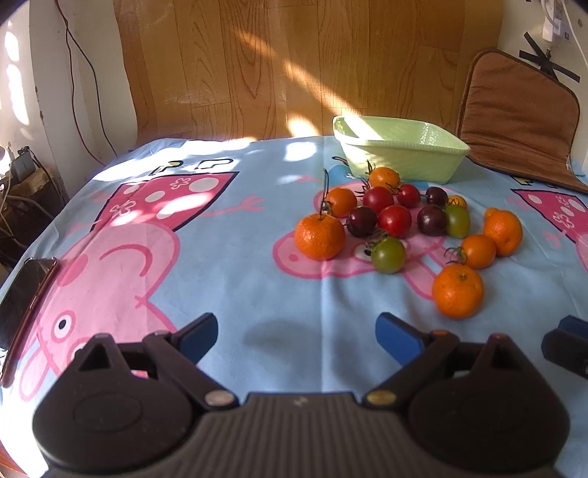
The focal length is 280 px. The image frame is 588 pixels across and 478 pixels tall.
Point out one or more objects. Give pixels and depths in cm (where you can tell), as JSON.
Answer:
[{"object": "wood-pattern sheet", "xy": [294, 66], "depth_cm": 41.4}, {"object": "light green bowl", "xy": [401, 153], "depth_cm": 27.6}, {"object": "blue cartoon tablecloth", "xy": [239, 294], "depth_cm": 19.0}, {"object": "dark phone", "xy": [22, 302]}]

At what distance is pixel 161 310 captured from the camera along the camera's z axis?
0.589ft

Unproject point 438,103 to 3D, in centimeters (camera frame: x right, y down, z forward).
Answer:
(27.3, -29.4, 43.1)

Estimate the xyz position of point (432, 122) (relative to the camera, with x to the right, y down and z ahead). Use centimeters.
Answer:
(26.6, -26.3, 46.0)

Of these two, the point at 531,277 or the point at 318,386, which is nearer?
the point at 318,386

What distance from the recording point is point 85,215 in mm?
299

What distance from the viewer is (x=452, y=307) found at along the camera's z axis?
15.4 cm

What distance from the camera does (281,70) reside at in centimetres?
42.1

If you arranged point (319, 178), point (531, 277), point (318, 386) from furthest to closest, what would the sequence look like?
point (319, 178)
point (531, 277)
point (318, 386)

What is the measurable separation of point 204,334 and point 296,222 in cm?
15.5

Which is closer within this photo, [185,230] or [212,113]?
[185,230]

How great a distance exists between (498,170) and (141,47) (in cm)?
71.4

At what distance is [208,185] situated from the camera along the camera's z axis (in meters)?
0.325

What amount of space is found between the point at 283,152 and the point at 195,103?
0.815ft

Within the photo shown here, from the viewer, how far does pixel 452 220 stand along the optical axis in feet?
0.720

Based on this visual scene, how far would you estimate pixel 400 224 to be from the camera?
0.217 metres

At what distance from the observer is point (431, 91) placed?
416mm

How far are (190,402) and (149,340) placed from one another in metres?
0.036
